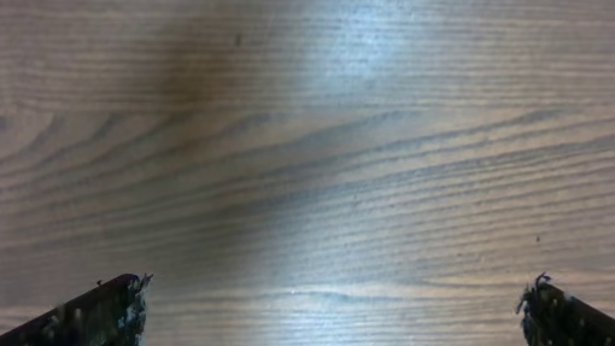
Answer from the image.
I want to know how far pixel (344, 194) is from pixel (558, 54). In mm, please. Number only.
163
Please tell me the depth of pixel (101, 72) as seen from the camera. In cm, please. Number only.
22.7
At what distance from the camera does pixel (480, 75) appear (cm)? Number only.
23.4
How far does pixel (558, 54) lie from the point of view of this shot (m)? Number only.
0.232
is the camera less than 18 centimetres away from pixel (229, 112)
No
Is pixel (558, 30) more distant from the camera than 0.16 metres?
Yes
